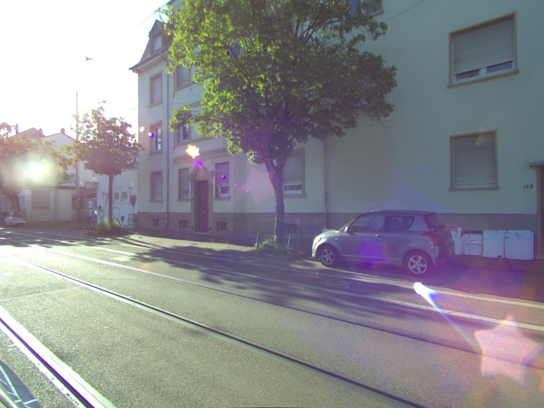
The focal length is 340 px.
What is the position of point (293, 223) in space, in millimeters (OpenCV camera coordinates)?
(902, 805, 14567)

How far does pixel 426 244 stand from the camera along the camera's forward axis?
7662mm

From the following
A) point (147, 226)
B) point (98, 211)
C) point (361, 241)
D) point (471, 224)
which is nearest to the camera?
point (361, 241)

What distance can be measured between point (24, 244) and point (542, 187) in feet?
66.8

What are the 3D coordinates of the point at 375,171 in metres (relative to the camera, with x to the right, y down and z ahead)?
(3.77, -1.17, 12.40)

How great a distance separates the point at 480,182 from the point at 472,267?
2.96m

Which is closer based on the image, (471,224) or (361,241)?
(361,241)

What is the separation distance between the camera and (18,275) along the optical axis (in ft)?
26.3

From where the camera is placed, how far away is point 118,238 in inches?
794

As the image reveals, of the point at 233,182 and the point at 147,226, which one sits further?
the point at 147,226

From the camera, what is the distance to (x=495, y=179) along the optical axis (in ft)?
32.6

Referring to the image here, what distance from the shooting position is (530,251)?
8957 millimetres

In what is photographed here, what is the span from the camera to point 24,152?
3054cm

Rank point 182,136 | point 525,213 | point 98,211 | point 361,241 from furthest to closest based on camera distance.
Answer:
1. point 98,211
2. point 182,136
3. point 525,213
4. point 361,241

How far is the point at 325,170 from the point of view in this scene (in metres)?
13.4

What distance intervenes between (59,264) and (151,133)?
47.8 feet

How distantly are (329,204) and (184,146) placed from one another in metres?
9.69

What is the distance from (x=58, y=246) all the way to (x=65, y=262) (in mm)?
6077

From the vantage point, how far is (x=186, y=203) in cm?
1940

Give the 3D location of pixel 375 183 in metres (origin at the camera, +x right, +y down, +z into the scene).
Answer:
(3.76, -0.75, 12.39)

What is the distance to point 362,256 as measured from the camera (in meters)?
8.64

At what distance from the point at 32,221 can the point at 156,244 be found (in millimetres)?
25575

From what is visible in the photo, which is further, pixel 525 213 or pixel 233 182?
pixel 233 182
